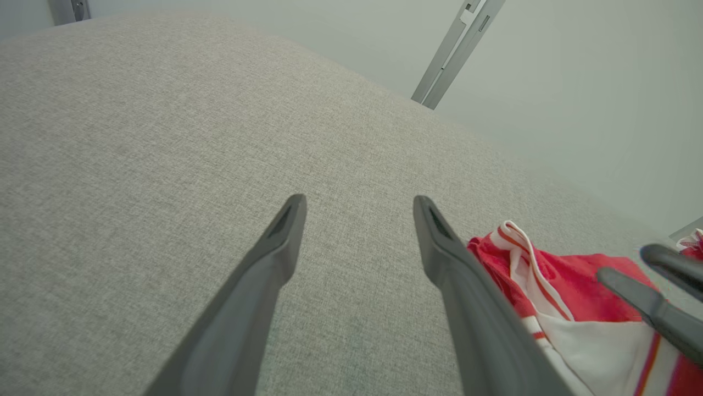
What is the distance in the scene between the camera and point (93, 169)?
16.0 cm

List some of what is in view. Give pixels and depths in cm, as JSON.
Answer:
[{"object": "garment", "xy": [561, 280], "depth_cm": 21.1}]

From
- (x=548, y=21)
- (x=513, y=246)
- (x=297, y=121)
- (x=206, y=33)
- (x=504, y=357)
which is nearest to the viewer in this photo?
(x=504, y=357)

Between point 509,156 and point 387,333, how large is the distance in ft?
1.13

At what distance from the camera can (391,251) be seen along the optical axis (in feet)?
0.64

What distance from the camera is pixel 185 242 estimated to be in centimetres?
15.1

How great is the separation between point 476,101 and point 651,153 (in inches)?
20.47

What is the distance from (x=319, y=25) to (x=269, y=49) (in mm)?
404

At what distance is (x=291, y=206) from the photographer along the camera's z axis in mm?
96

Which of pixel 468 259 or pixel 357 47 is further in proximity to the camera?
pixel 357 47

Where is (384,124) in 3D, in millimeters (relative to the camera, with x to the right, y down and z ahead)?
(38, -74, 315)

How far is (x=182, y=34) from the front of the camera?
1.018 feet

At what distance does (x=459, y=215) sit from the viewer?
24.6 centimetres

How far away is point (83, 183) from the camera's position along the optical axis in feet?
0.50

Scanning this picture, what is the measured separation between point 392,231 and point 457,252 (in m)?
0.13

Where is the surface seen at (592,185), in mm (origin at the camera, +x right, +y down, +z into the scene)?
(745, -3, 804)

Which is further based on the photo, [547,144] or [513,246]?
[547,144]

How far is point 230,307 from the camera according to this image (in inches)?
2.42
